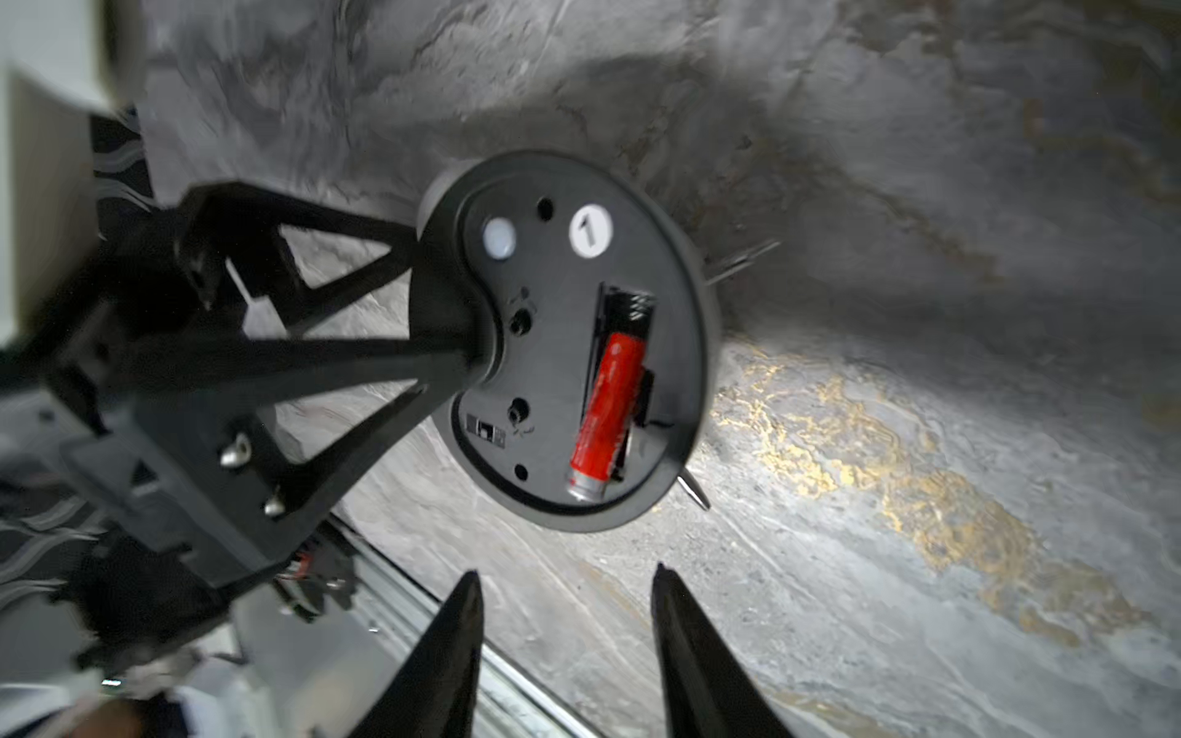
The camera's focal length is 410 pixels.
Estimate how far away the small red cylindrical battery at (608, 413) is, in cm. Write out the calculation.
Physical size ≈ 4.8 cm
Opposite edges: (582, 499), (632, 336)
Size in pixels = √((632 - 582)² + (499 - 336)²) = 170 px
Distance = focal length × physical size / size in pixels = 410 × 4.8 / 170 = 11.6 cm
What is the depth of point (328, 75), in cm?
24.3
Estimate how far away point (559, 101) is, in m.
0.168
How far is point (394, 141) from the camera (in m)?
0.225
